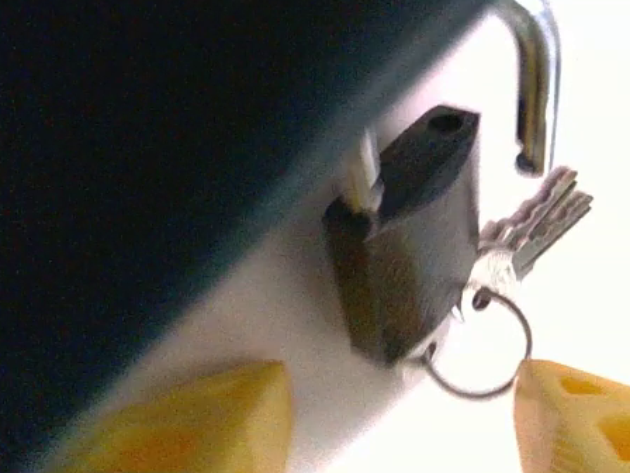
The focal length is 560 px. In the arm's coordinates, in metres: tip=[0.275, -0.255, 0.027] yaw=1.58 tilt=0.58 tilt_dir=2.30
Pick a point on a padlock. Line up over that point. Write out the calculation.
Padlock: at (407, 242)
Going straight down, the gripper lands at: (377, 366)
Gap right in the picture ≈ -0.006 m, ignoring height (the point only appears right of the landing spot because of the viewpoint)
Gap up in the picture ≈ 0.028 m
Picture right, in the arm's axes = (cos(yaw), sin(yaw)) = (cos(1.58), sin(1.58)) = (-0.009, 1.000)
Picture up, in the arm's axes = (-sin(yaw), cos(yaw)) = (-1.000, -0.009)
Move = gap right * picture right + gap up * picture up = -0.006 * (-0.009, 1.000) + 0.028 * (-1.000, -0.009) = (-0.028, -0.006) m
Target = tip + move = (0.275, -0.255) + (-0.028, -0.006) = (0.247, -0.261) m
Length of the move = sqrt((-0.028)^2 + (-0.006)^2) = 0.029 m
Lined up to begin with (within 0.02 m)? 0.029 >= 0.02, so no
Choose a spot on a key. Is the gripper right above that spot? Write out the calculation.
Key: at (540, 218)
Going straight down, the gripper lands at: (377, 366)
Gap right in the picture ≈ 0.037 m
Gap up in the picture ≈ 0.025 m
Picture right, in the arm's axes = (cos(yaw), sin(yaw)) = (cos(1.58), sin(1.58)) = (-0.009, 1.000)
Picture up, in the arm's axes = (-sin(yaw), cos(yaw)) = (-1.000, -0.009)
Move = gap right * picture right + gap up * picture up = 0.037 * (-0.009, 1.000) + 0.025 * (-1.000, -0.009) = (-0.025, 0.037) m
Target = tip + move = (0.275, -0.255) + (-0.025, 0.037) = (0.250, -0.218) m
Length of the move = sqrt((-0.025)^2 + 0.037^2) = 0.045 m
Lined up (within 0.02 m)? 0.045 >= 0.02, so no
